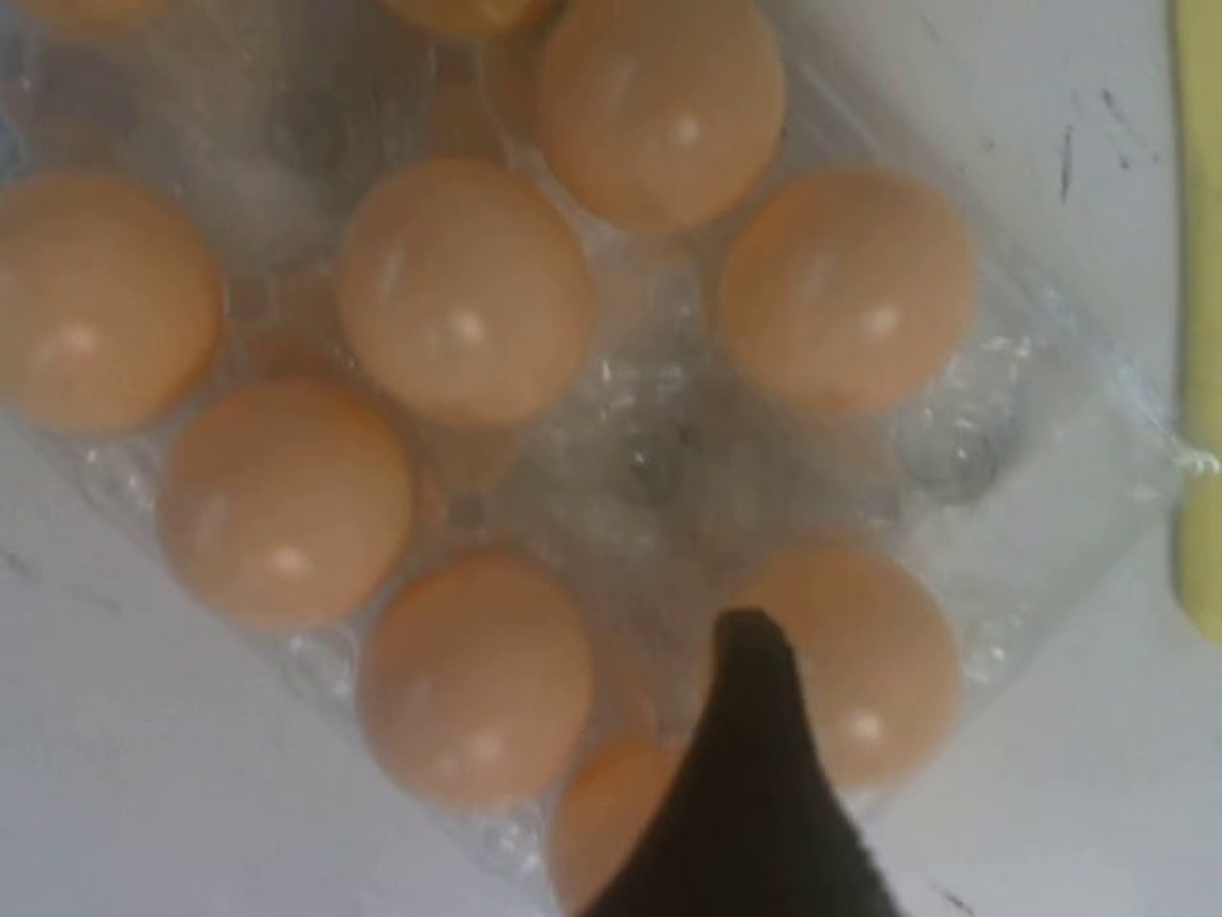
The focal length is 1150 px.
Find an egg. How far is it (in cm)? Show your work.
Pixel: (846, 291)
Endpoints: (777, 398), (920, 183)
Span in the image = sqrt((920 - 777)**2 + (398 - 183)**2) = 258 px
Actual span ~ 4.3 cm
Depth = focal length * actual span / span in the image = 1150 * 4.3 / 258 = 19.2 cm
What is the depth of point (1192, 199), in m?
0.244
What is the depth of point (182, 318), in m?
0.197
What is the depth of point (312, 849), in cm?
25.6
